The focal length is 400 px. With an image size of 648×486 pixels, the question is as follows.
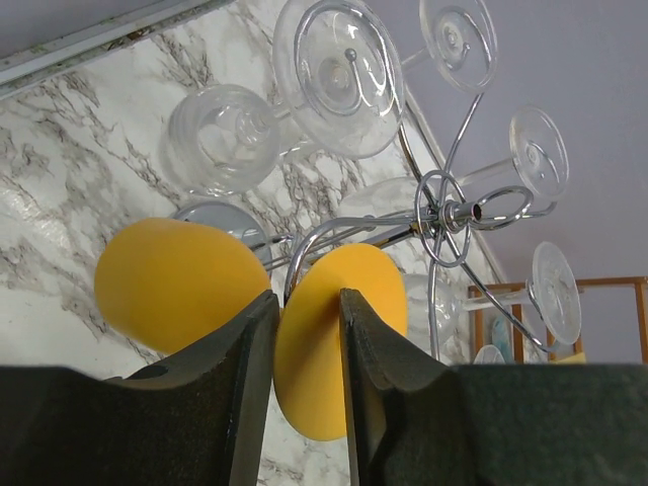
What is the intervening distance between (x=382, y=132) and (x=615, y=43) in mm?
582

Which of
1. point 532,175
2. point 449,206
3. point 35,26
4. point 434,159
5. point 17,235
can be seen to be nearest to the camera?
point 449,206

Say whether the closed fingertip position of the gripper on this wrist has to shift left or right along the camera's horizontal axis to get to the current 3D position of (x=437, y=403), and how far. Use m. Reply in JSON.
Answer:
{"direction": "right", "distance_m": 0.017}

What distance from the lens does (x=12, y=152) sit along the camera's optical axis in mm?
360

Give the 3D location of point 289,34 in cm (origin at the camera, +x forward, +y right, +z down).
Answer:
(15.4, -1.5, -8.3)

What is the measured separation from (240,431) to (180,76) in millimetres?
483

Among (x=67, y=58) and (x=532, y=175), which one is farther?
(x=67, y=58)

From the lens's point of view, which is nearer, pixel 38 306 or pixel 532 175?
pixel 532 175

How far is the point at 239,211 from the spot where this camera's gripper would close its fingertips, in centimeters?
35.5

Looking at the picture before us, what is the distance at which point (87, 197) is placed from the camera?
1.294ft

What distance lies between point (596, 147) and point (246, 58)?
0.574 metres

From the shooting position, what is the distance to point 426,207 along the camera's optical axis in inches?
8.93

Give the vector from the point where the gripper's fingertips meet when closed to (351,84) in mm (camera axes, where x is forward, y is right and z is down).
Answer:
(19, 17, -88)

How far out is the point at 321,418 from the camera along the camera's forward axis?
140 millimetres

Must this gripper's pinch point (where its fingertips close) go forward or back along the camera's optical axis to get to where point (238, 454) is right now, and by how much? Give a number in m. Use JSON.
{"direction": "back", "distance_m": 0.065}

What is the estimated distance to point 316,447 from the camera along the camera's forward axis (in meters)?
0.534

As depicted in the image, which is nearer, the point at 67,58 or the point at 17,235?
the point at 17,235

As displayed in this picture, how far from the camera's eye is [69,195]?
1.261 ft

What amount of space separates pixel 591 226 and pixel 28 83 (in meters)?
0.875

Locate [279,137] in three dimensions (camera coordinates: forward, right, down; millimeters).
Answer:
(553, -67, -155)

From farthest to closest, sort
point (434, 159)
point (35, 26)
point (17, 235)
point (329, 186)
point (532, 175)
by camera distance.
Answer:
point (434, 159), point (329, 186), point (35, 26), point (17, 235), point (532, 175)

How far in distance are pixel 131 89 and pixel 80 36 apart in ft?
0.233

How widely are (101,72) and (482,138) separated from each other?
2.070ft

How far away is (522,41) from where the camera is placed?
611 millimetres

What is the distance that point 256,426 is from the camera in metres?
0.106

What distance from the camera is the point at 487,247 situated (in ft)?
2.929

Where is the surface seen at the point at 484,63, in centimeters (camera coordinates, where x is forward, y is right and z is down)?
(24.1, 9.6, -11.3)
